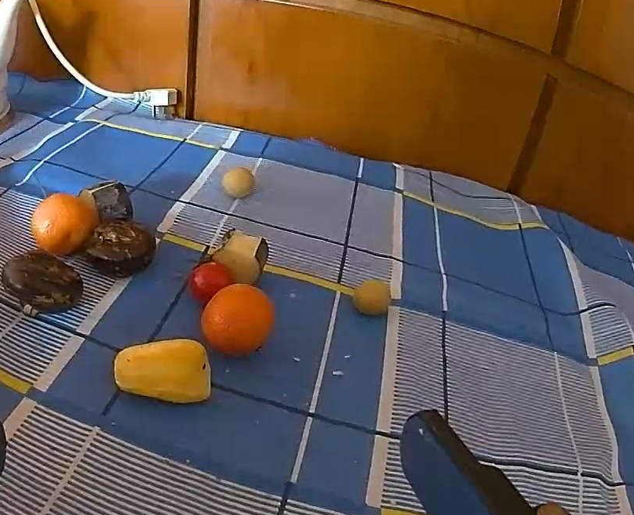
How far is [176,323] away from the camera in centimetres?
26.9

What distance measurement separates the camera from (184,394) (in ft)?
0.71

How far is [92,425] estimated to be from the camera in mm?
199

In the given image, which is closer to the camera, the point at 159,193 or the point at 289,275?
the point at 289,275

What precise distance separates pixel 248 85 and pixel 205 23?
0.09 meters

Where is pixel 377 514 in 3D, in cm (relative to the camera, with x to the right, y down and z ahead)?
(3.3, 11.7, 20.1)

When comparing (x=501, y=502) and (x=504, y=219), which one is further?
(x=504, y=219)

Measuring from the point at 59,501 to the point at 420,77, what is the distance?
1.585 ft

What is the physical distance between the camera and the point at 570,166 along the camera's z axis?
508 millimetres

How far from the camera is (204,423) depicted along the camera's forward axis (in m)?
0.22

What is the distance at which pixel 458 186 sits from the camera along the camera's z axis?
50.3 centimetres

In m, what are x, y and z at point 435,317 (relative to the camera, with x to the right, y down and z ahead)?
(0.083, 0.040, 0.327)

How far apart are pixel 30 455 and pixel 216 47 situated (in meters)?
0.45

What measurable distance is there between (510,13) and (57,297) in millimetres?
482

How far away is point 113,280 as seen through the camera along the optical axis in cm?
28.4

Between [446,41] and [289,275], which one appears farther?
[446,41]

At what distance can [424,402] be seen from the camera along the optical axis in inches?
10.44
